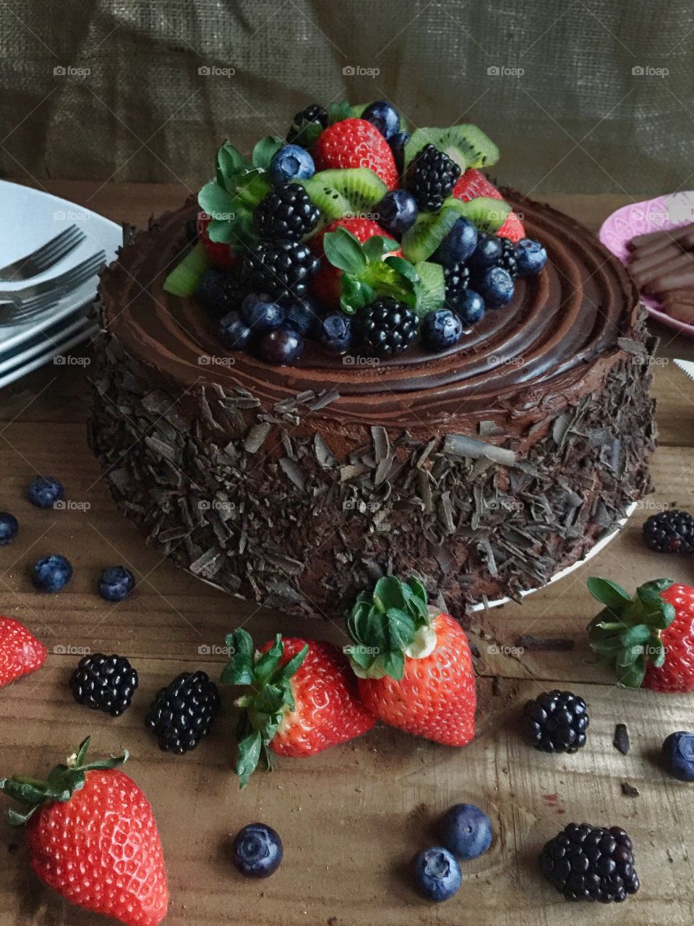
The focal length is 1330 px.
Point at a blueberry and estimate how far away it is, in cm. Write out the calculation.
Position in the image: (257, 851)
Edges: (256, 823), (257, 877)
Span in the image = √((257 - 256)² + (877 - 823)²) = 54 px
Actual span ≈ 1.6 cm
Depth = focal length × actual span / span in the image = 1330 × 1.6 / 54 = 39.4 cm
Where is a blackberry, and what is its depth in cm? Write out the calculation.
Position in the image: (590, 863)
Edges: (541, 852), (637, 876)
Span in the image = √((637 - 541)² + (876 - 852)²) = 99 px
Actual span ≈ 2.9 cm
Depth = focal length × actual span / span in the image = 1330 × 2.9 / 99 = 39.0 cm
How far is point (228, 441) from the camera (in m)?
0.43
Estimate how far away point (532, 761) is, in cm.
43.2
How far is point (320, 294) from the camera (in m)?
0.43
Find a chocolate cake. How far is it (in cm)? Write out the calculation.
Position in the image: (377, 436)
Edges: (95, 445), (650, 427)
Span in the image = √((650 - 95)² + (445 - 427)²) = 555 px
Actual span ≈ 18.3 cm
Depth = focal length × actual span / span in the image = 1330 × 18.3 / 555 = 43.9 cm
